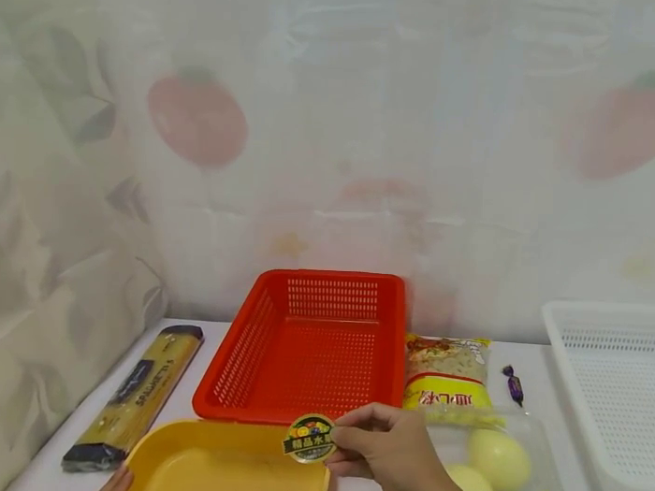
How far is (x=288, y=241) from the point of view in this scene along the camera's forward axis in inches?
32.49

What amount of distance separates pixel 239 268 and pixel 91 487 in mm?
421

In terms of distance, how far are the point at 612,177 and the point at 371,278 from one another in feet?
1.449

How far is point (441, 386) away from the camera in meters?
0.642

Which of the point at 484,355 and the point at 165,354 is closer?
the point at 484,355

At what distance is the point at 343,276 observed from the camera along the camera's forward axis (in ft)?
2.736

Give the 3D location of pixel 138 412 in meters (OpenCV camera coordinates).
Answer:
(-0.275, 0.271, 0.683)

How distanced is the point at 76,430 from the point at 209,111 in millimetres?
557

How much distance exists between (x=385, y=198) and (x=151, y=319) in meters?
0.516

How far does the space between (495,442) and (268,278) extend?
48.7 centimetres

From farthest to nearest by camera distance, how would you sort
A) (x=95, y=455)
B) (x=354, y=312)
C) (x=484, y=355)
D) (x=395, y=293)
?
(x=354, y=312) → (x=395, y=293) → (x=484, y=355) → (x=95, y=455)

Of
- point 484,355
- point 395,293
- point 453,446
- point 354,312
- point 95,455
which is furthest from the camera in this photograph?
point 354,312

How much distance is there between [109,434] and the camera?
0.647 m

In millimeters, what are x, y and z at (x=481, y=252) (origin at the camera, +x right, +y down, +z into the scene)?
(264, 13, 724)

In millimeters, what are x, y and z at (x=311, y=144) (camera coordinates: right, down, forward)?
(-23, -177, 705)

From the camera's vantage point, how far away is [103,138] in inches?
26.67

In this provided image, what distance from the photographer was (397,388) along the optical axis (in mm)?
572

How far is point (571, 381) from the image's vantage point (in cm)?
57.8

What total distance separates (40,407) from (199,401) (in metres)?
0.250

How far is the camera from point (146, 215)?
2.612ft

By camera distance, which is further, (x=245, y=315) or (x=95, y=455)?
(x=245, y=315)

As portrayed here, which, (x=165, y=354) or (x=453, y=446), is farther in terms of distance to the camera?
(x=165, y=354)

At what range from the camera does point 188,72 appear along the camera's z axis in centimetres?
66.0
